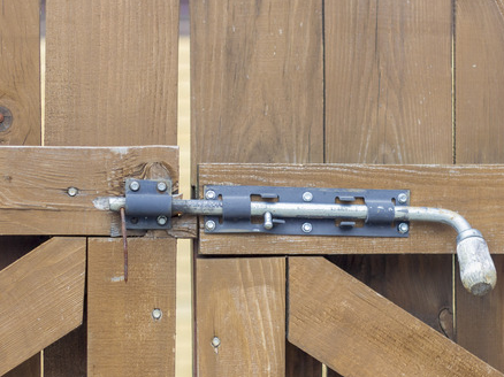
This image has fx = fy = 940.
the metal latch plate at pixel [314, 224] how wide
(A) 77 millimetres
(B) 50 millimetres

B

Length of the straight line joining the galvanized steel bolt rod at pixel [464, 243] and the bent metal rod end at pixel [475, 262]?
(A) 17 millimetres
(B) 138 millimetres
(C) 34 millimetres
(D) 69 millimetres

C

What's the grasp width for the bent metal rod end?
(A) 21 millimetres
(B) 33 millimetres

B

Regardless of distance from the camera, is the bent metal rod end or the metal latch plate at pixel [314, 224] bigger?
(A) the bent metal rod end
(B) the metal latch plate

B

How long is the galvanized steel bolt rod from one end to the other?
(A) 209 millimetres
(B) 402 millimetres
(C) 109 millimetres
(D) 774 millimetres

B

